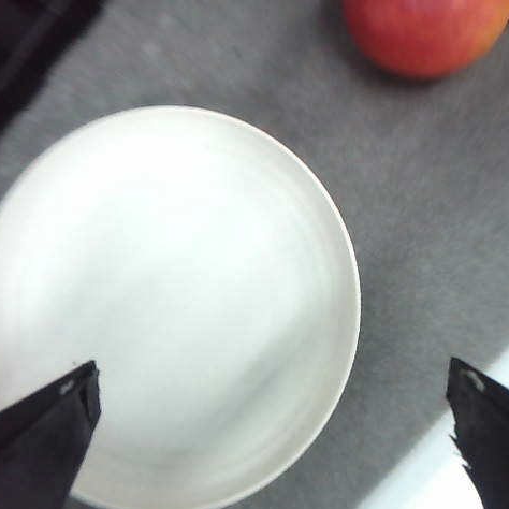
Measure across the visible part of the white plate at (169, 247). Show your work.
Real size ≈ 20.2 cm
Opposite edges: (31, 165), (304, 449)
Size in the image = sqrt((304 - 31)^2 + (449 - 165)^2) = 394 px
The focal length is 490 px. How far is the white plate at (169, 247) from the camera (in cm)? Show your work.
Distance from the camera = focal length * real size / size in the image = 490 * 20.2 / 394 = 25.1 cm
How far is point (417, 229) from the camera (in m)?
0.25
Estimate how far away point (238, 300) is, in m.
0.26
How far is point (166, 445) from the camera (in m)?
0.25
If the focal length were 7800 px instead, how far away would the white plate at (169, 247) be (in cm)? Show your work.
Distance from the camera = focal length * real size / size in the image = 7800 * 20.2 / 394 = 399.9 cm
